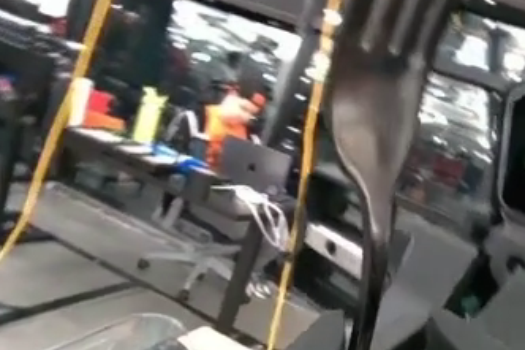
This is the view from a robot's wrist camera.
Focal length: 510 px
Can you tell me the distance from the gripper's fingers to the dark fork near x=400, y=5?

7 cm.

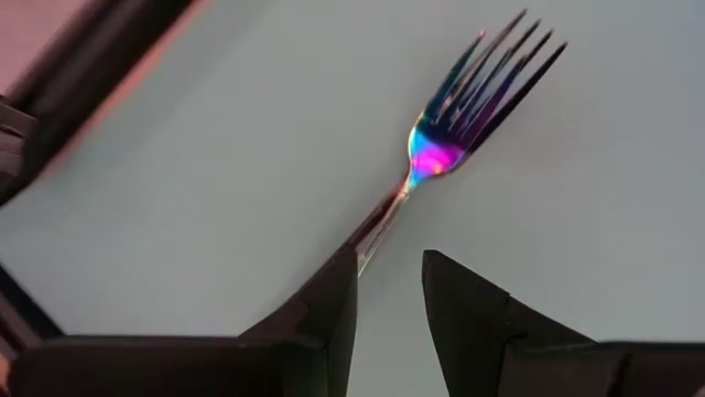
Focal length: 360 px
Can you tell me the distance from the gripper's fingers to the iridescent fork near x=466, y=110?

8 cm.

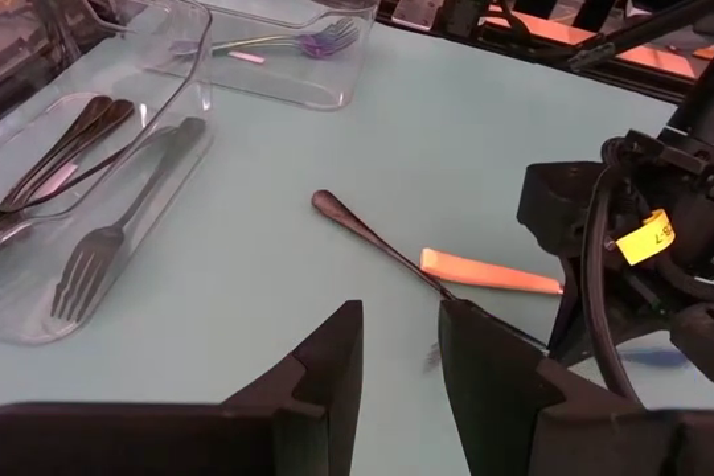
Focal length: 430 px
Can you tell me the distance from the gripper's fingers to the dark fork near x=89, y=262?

25 cm.

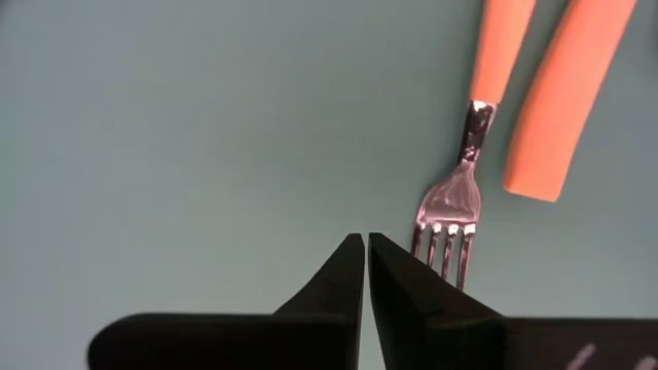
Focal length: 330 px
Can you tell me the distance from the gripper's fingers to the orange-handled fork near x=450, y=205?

4 cm.

